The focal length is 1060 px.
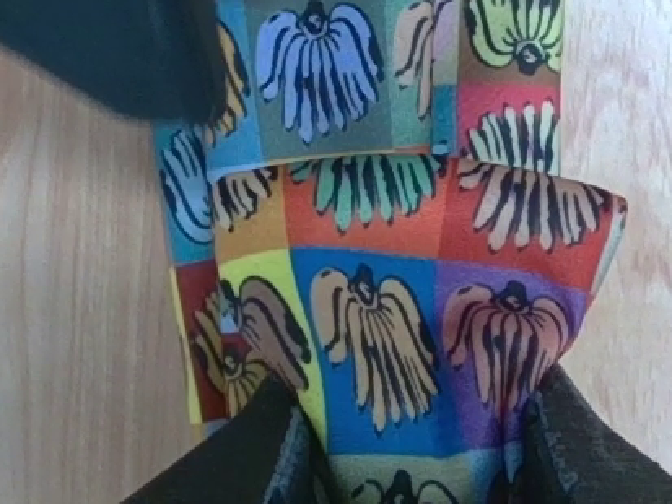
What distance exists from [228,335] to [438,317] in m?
0.032

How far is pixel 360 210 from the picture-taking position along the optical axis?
121 mm

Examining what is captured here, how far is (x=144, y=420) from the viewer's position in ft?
0.531

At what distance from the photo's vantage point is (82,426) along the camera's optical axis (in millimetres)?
163

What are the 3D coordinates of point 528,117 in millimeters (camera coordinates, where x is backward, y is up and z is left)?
(-144, 19, -27)

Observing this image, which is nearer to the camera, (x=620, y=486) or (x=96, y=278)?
(x=620, y=486)

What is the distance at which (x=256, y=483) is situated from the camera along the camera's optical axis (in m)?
0.093

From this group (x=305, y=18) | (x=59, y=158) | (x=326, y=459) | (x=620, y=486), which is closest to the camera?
(x=620, y=486)

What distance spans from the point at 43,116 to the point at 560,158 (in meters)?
0.077

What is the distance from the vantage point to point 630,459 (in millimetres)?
98

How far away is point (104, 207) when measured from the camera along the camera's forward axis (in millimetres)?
161

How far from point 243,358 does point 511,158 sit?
0.046 m

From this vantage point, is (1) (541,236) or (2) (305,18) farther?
(2) (305,18)

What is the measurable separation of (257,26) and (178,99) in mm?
33

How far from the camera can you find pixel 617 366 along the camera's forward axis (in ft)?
0.503

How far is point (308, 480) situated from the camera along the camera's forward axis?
0.105 metres

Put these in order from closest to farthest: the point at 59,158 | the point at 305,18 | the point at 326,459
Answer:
the point at 326,459
the point at 305,18
the point at 59,158

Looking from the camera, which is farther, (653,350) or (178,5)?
(653,350)

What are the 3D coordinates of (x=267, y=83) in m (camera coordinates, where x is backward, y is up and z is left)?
(-0.143, 0.023, 0.009)

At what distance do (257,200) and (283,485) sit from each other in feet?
0.142

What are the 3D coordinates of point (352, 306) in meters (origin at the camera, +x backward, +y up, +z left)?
(-0.119, -0.006, -0.002)

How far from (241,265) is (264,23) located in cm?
3.6

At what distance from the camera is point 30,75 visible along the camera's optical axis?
16.1cm
